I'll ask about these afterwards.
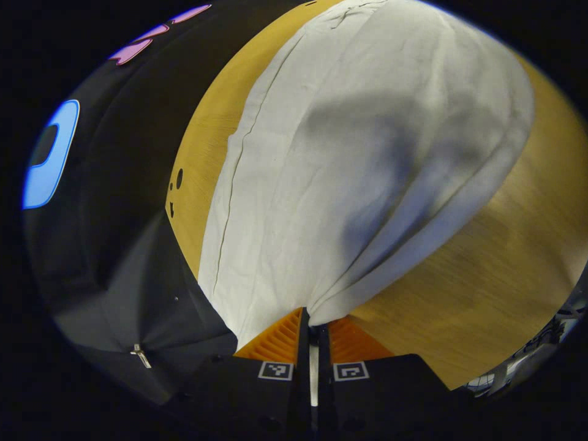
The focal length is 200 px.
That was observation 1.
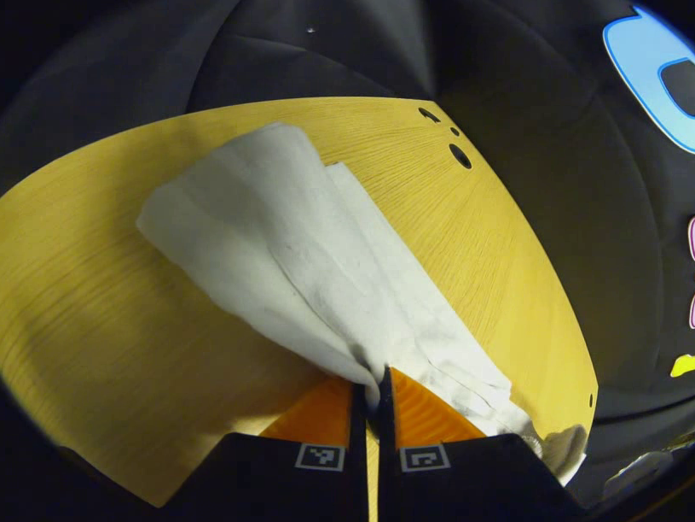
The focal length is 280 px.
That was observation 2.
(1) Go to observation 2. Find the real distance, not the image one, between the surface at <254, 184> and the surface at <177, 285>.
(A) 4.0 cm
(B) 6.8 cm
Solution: (B) 6.8 cm
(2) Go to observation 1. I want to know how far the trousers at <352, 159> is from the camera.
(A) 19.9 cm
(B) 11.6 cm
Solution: (B) 11.6 cm
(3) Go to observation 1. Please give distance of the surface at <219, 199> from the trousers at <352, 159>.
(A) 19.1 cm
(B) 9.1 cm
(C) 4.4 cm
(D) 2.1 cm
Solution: (A) 19.1 cm
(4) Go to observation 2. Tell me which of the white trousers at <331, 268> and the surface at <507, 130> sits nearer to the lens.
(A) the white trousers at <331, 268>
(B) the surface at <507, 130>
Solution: (A) the white trousers at <331, 268>
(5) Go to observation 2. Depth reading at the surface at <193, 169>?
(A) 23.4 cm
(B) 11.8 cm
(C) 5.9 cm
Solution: (B) 11.8 cm
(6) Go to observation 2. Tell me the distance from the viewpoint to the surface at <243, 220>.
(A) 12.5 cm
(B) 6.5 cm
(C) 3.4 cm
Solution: (A) 12.5 cm
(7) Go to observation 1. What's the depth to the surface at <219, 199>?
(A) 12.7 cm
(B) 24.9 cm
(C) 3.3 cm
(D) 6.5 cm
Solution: (B) 24.9 cm
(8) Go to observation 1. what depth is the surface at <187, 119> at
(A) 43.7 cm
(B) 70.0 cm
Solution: (A) 43.7 cm
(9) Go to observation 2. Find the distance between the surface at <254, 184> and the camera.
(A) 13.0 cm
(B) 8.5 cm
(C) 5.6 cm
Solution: (A) 13.0 cm
